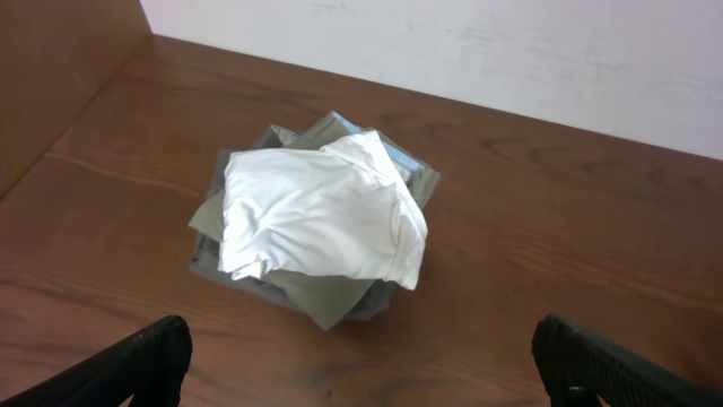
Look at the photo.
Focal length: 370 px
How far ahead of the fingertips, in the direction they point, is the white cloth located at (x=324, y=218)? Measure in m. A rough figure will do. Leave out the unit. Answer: 0.33
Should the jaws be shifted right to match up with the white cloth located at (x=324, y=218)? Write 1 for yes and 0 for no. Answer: 0
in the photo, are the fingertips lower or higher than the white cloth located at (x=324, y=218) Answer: lower
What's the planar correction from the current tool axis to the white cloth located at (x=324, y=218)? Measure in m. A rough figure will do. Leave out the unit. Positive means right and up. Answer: (-0.05, -0.15)
